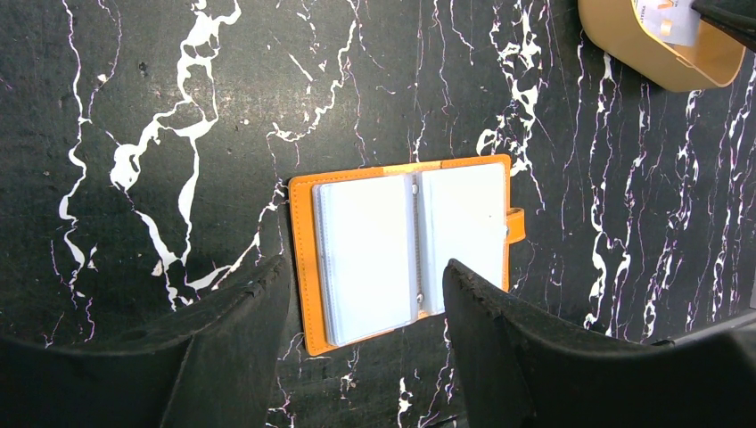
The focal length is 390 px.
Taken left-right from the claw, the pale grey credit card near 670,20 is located 9.2 in to the right.
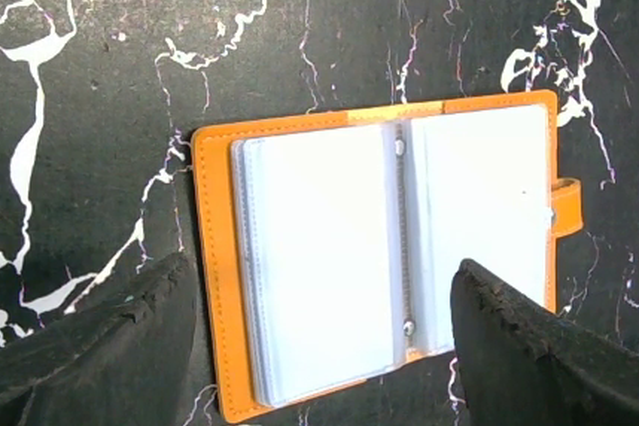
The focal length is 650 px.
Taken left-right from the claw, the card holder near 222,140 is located 1.3 in to the left.
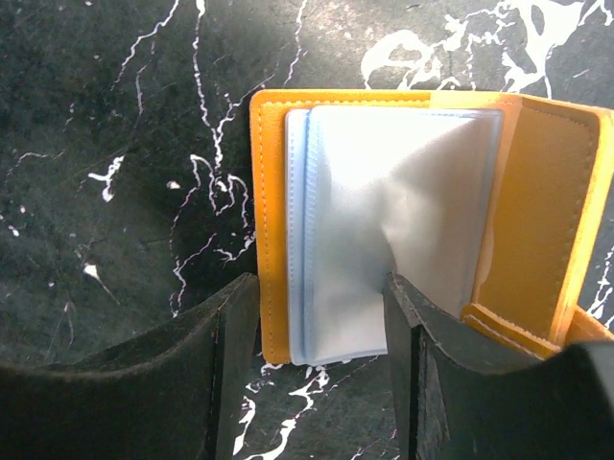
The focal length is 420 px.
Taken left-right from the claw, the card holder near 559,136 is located 2.7 in to the right.
